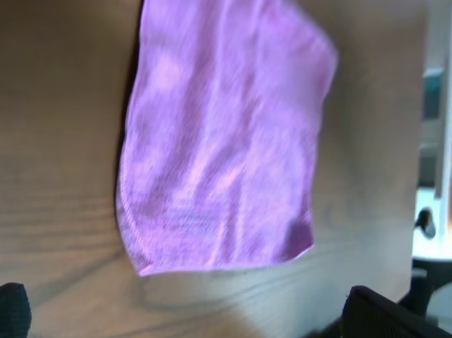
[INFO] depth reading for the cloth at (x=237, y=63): 33.5 centimetres.
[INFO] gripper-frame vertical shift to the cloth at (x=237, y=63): Up: 2.9 centimetres.
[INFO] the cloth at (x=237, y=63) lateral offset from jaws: Right: 5.4 centimetres.
